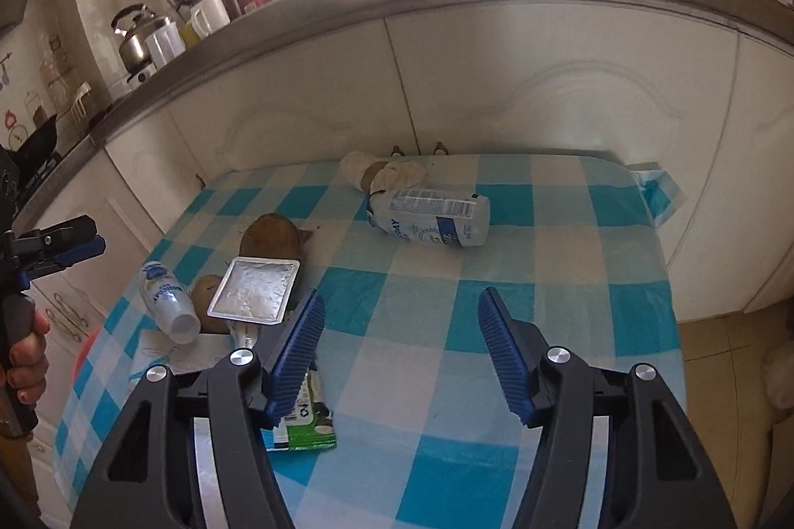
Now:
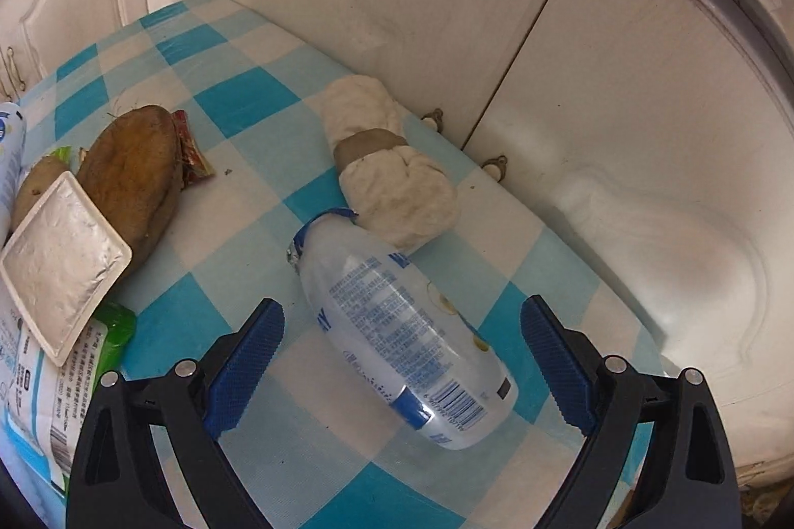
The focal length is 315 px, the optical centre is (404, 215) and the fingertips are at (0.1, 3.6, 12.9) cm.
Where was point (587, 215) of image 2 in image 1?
[497, 132]
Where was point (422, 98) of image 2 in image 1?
[384, 146]
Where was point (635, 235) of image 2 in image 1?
[529, 117]
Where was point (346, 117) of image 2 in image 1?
[356, 169]
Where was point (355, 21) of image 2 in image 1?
[327, 134]
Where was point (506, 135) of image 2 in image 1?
[431, 130]
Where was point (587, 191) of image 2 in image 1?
[487, 123]
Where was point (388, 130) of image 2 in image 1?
[377, 161]
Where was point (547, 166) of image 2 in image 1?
[456, 128]
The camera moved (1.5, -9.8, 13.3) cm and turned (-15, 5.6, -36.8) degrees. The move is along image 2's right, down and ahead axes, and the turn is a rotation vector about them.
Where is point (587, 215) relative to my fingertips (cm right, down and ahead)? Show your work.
Match in image 1: (497, 132)
Lens distortion: large, but it mostly cancels out here
Without the rotation = (497, 132) rotated by (15, -5.6, 36.8) degrees = (531, 115)
Shift in y = 115 - 215 = -100 px
Pixels from centre = 115 - 215 = -100 px
Depth = (focal length * move down - pixels from centre * move ahead) / shift = (315 * (-9.8) - (-100) * 13.3) / (-100) = (-3087 - (-1330)) / (-100) = -1757 / (-100) = 17.6 cm
Right of the camera: about 11.6 cm
Down from the camera: about 0.0 cm
From the fingertips = (right, down, depth) - fingertips = (11.6, 0.0, 17.6) - (0.1, 3.6, 12.9) = (11.5, -3.6, 4.7) cm
Between the fingers? no
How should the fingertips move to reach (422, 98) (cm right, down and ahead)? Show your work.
Match in image 1: (384, 146)
Lens distortion: too large to triangulate
Depth by eye: about 19.9 cm
Right of the camera: about 1.2 cm
Down from the camera: about -7.8 cm
From the fingertips = (right, down, depth) - fingertips = (1.2, -7.8, 19.9) - (0.1, 3.6, 12.9) = (1.1, -11.4, 7.0) cm
Between the fingers? no
